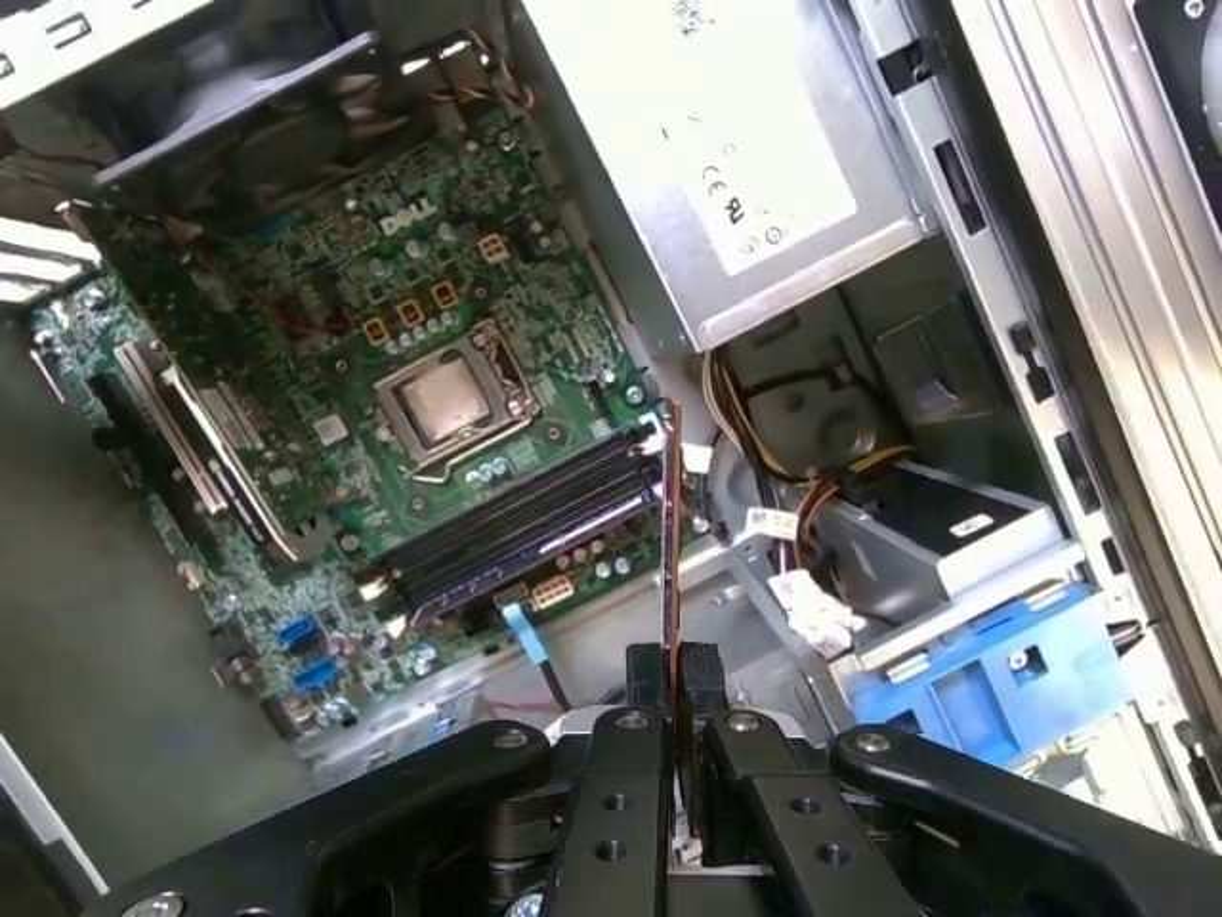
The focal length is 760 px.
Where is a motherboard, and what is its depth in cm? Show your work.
Location: (371, 405)
Edge pixels: (147, 504), (593, 277)
Span in the image = √((593 - 147)² + (504 - 277)²) = 500 px
True span ≈ 24.2 cm
Distance = focal length × true span / span in the image = 760 × 24.2 / 500 = 36.8 cm
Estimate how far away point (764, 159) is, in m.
0.22
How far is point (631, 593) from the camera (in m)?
0.40
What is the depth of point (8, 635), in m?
0.27
